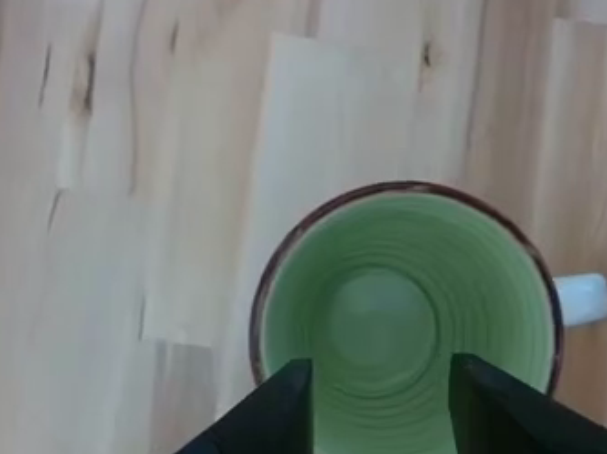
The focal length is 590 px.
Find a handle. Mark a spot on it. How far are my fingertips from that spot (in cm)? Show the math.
Where the fingertips would meet: pixel (379, 382), depth ≈ 11.0 cm
Handle: pixel (584, 292), depth ≈ 18.5 cm
Forward = object depth − fingertip depth = 18.5 − 11.0 = 7.5 cm
Right of the fingertips ≈ 7.1 cm
Down from the fingertips ≈ -1.5 cm
Total distance = √(forward² + right² + down²) = √(7.5² + 7.1² + (-1.5)²) = 10.4 cm
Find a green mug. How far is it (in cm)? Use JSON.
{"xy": [405, 281], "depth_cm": 24.8}
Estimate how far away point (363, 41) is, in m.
0.277
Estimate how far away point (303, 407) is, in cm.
8.5
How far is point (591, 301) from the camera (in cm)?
18.6
